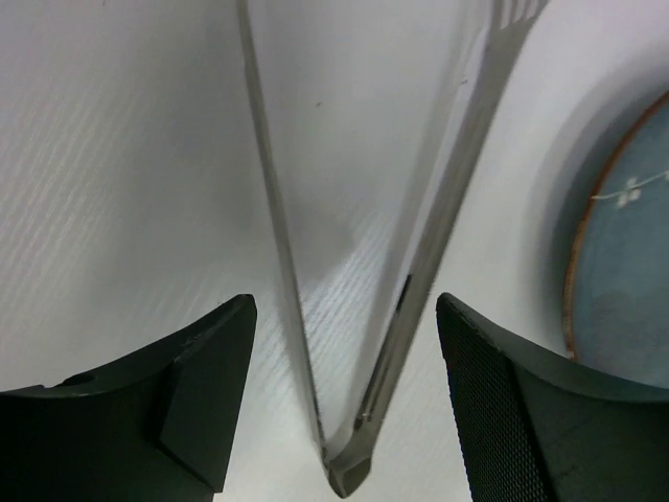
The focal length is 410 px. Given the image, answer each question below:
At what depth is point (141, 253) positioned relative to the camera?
15.8 cm

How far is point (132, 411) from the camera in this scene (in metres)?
0.067

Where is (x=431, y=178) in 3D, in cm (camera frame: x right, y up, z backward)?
(4.2, 3.4, -18.8)

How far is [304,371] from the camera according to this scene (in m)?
0.191

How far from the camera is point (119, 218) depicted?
0.153m

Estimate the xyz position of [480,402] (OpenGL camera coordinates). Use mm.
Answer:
(35, -38, -102)

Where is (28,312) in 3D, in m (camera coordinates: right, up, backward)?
(-0.116, -0.023, -0.151)

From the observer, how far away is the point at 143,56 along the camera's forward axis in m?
0.143

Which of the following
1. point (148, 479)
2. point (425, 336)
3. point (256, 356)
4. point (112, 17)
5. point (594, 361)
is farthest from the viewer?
point (594, 361)

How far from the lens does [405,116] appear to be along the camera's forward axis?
0.177 meters

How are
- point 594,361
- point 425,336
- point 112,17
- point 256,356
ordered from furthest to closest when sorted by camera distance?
point 594,361 → point 425,336 → point 256,356 → point 112,17

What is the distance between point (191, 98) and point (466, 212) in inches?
5.17

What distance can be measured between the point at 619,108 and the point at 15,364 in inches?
11.84

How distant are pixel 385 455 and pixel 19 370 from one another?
172 mm

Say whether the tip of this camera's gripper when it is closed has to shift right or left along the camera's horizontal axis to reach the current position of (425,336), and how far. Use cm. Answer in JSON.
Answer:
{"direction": "right", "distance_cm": 4.3}

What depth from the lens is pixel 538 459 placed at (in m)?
0.071

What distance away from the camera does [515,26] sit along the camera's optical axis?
0.184 meters

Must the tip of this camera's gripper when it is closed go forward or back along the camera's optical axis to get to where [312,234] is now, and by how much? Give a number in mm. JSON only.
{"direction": "forward", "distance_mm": 28}

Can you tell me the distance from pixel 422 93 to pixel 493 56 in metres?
0.039

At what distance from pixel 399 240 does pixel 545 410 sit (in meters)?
0.125

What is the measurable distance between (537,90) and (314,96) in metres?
0.111

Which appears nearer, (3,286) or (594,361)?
(3,286)

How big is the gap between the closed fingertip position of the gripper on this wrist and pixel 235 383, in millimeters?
46

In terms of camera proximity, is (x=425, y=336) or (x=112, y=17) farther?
(x=425, y=336)

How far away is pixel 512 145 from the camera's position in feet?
0.647

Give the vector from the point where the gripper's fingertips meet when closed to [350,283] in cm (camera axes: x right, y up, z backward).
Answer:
(0.4, 0.4, -3.9)

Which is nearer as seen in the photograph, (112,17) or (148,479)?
(148,479)
